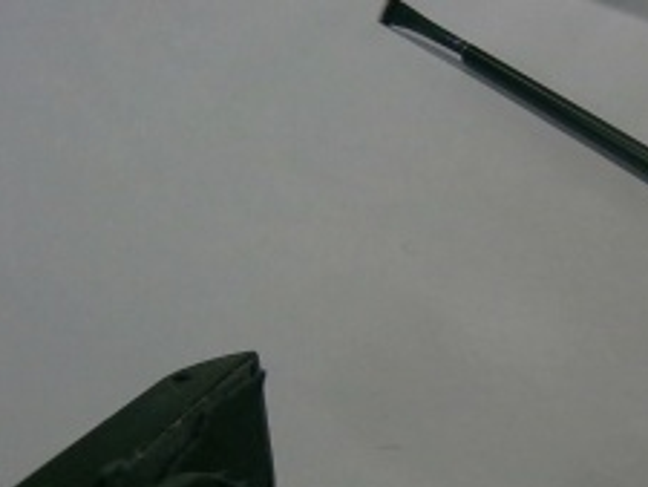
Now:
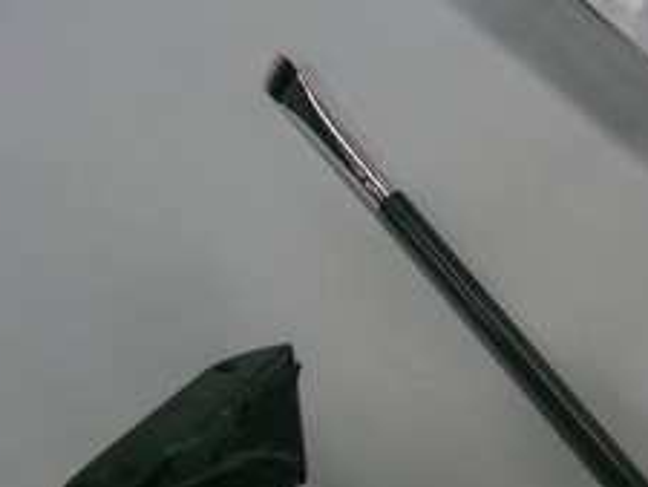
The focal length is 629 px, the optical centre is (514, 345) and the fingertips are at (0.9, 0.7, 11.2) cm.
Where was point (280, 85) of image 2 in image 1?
[390, 12]
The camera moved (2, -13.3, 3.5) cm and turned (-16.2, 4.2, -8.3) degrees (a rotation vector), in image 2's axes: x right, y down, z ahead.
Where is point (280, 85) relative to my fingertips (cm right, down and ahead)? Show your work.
Same point in image 1: (390, 12)
Lens distortion: small
With the camera's turn undone = (390, 12) rotated by (16.2, -4.2, 8.3) degrees = (383, -297)
Parallax in y = -297 - 85 = -382 px
Pixels from centre = -297 - 345 = -642 px
Depth = (focal length × move down - pixels from centre × move ahead) / parallax = (629 × (-13.3) - (-642) × 3.5) / (-382) = (-8365.7 - (-2247)) / (-382) = -6118.7 / (-382) = 16.0 cm
Right of the camera = (x - centre x) × depth / focal length = (280 - 514) × 16.0 / 629 = -6.0 cm
Down from the camera = (y - centre y) × depth / focal length = (85 - 345) × 16.0 / 629 = -6.6 cm
Offset = (right, down, depth) - fingertips = (-6.0, -6.6, 16.0) - (0.9, 0.7, 11.2) = (-6.9, -7.3, 4.8) cm
Is that point where the fingertips would close? no
